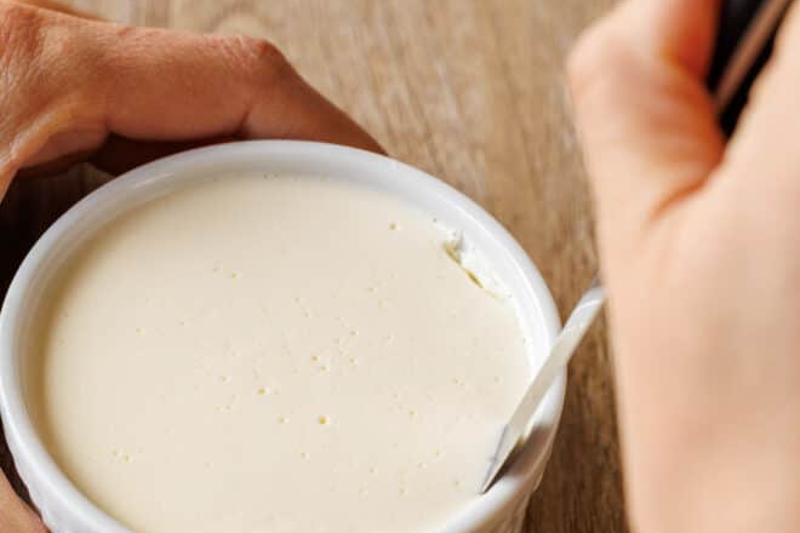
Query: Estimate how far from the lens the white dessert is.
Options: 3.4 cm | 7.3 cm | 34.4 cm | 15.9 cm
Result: 34.4 cm
